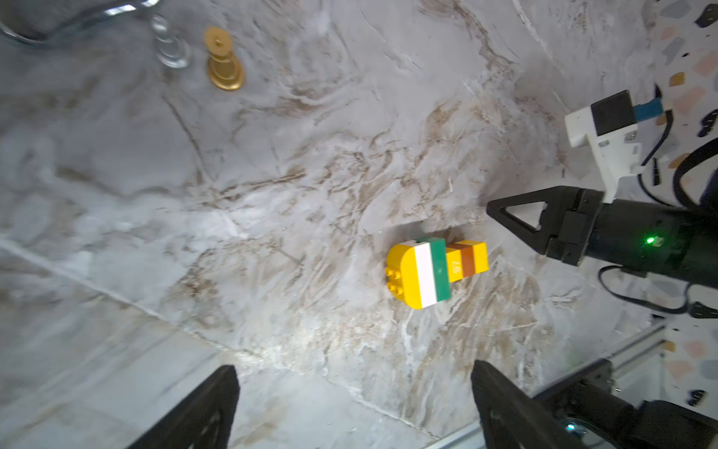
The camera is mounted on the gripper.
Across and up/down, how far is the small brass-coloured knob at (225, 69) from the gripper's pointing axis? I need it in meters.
Left: 0.103m and up: 0.107m
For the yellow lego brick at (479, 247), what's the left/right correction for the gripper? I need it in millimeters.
Right: 146mm
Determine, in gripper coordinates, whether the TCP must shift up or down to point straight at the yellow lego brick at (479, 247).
Down
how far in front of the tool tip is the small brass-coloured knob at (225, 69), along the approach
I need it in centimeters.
Around 17.3cm
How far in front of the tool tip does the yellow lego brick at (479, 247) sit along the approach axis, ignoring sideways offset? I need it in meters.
Around 0.193m
